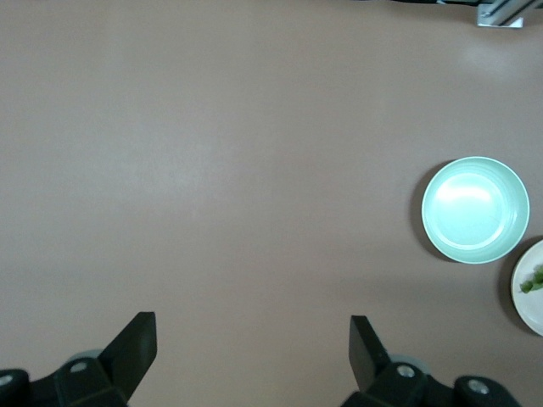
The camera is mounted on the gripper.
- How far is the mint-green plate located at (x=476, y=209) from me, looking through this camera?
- around 24.5 in
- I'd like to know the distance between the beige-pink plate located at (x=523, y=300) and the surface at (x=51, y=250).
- around 36.1 in
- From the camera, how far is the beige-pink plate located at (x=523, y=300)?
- around 24.5 in
